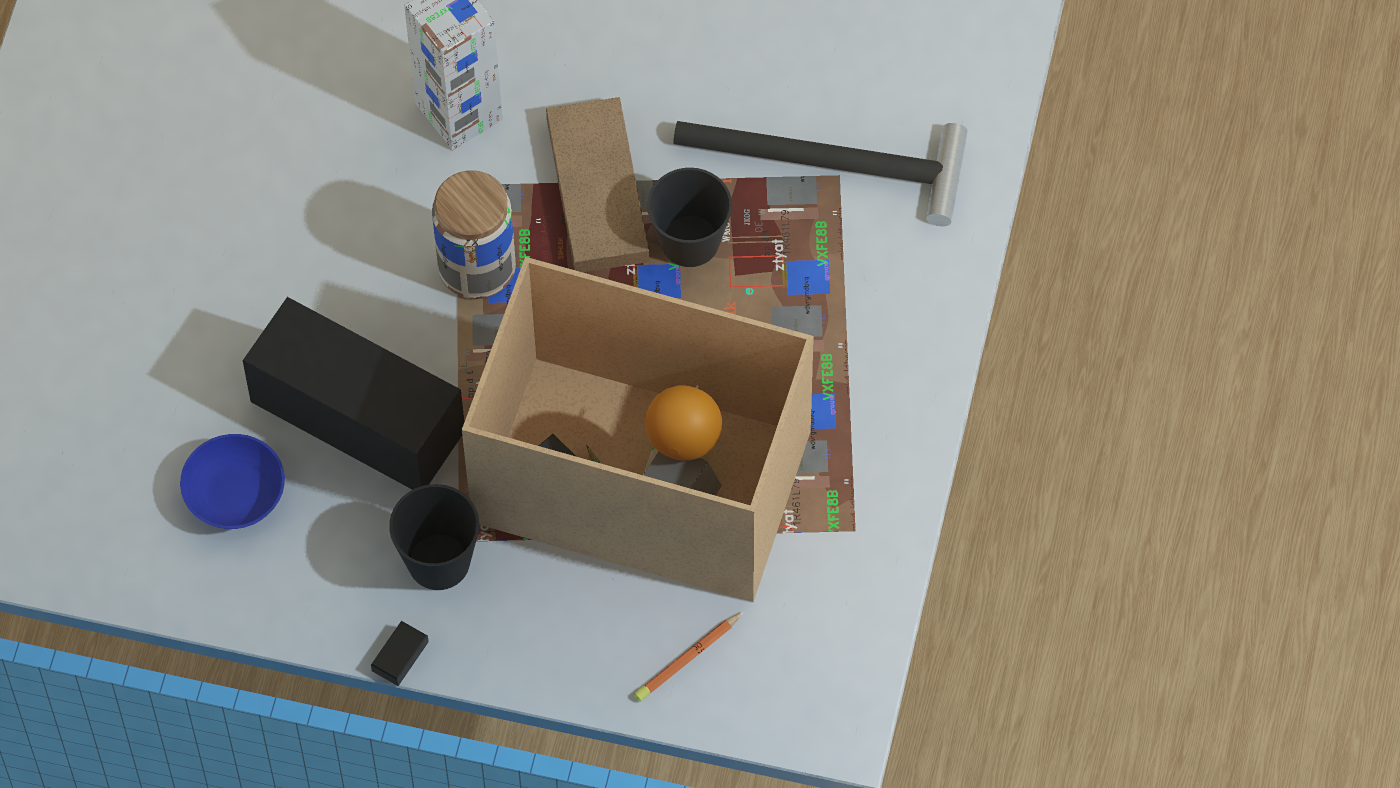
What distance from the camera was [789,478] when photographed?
5202 mm

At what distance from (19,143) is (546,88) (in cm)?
56.0

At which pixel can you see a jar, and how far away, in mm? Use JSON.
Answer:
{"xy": [473, 234], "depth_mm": 5212}

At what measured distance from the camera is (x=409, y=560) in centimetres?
511.4

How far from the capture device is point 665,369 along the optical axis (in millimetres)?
5233

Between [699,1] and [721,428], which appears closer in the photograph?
[721,428]

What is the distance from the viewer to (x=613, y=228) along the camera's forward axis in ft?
17.54

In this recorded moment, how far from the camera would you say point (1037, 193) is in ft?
20.77

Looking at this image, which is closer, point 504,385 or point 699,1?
point 504,385

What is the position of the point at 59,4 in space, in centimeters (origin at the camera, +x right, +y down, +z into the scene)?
(-68.7, -41.8, 549.9)

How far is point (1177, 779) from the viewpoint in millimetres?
5992

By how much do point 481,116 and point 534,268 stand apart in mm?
331

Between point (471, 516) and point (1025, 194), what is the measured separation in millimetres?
1390

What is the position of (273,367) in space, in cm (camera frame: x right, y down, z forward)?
(-43.2, -2.7, 519.7)

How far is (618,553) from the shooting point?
518.4 cm

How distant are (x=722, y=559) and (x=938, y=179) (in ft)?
1.70

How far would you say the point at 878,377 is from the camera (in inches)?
208.63
